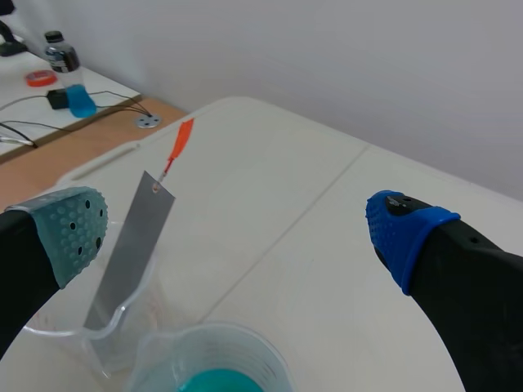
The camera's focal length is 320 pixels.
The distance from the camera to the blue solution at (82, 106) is 91cm.
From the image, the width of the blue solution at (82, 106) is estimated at 6cm.
